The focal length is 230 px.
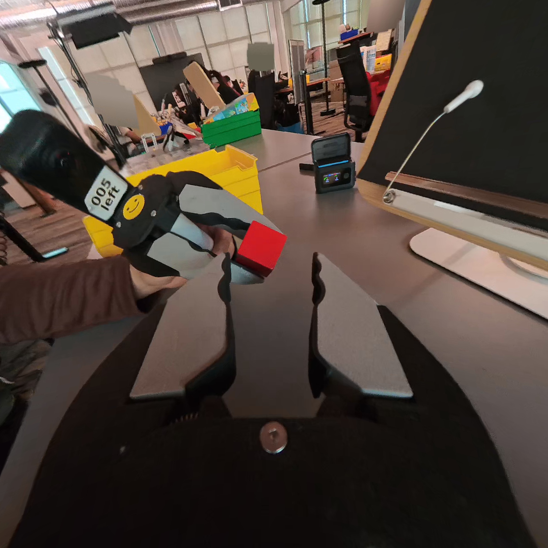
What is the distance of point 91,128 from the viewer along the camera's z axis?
3.44 m

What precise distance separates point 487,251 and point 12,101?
7596 mm

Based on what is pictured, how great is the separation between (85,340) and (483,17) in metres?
0.49

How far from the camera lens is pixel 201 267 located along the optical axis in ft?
0.55

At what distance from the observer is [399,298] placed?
243 mm

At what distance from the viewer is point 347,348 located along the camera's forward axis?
7.4 centimetres

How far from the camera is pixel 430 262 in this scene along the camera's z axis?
272 mm

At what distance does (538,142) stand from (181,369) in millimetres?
239

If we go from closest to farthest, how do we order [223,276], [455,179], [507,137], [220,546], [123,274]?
[220,546], [223,276], [507,137], [455,179], [123,274]

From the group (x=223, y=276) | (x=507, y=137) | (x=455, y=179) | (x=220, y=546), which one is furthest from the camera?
(x=455, y=179)

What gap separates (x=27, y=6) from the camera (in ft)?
12.47

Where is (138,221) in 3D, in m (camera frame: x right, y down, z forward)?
(-0.118, -0.046, 0.203)

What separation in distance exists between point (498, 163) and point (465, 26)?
11.8 centimetres

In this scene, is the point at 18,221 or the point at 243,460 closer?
the point at 243,460

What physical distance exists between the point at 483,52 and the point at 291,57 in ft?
5.44

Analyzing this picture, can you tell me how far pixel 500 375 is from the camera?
0.17m

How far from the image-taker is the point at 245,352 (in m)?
0.23

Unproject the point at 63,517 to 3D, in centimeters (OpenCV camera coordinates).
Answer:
(-3.8, 4.4, 4.1)

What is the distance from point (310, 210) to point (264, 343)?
0.931ft

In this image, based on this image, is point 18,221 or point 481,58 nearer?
point 481,58

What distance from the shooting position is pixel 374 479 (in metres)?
0.04

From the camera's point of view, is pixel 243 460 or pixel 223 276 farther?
pixel 223 276

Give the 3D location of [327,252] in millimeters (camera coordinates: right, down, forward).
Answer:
(75, -30, 327)
